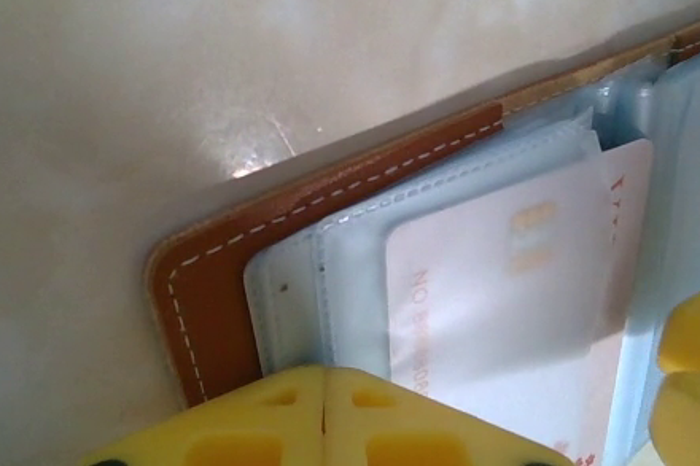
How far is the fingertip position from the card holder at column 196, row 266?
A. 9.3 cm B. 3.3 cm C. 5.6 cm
B
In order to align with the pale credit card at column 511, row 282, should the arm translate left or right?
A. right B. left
A
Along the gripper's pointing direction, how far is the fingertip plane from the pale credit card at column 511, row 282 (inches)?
0.4 in
